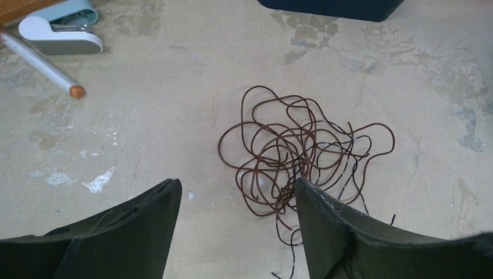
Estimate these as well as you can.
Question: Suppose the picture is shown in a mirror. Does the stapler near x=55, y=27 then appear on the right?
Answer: yes

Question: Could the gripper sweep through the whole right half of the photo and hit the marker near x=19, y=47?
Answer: no

